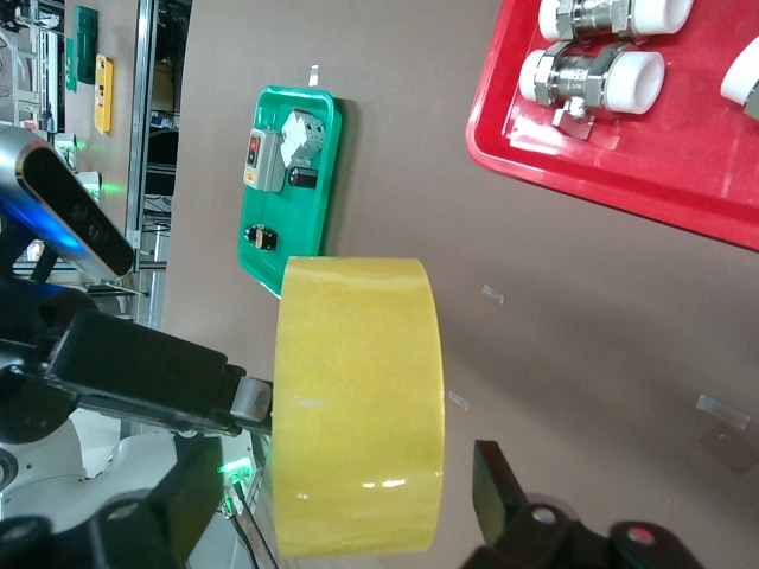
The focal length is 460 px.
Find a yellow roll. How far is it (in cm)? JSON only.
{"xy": [359, 420], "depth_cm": 14.3}
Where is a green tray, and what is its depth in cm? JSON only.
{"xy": [293, 212], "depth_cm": 76.9}
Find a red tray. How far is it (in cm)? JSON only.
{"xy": [678, 165], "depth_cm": 33.2}
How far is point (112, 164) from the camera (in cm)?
209.6
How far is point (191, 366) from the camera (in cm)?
18.4
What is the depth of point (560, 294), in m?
0.41
